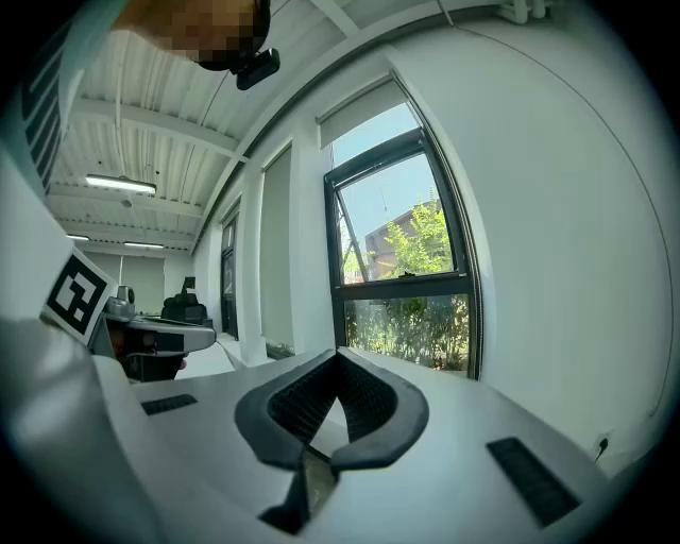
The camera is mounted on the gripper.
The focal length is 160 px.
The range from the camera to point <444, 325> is 28.6 in.
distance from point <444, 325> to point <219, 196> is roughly 132.3 in
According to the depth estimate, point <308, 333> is 31.6 in from the camera.
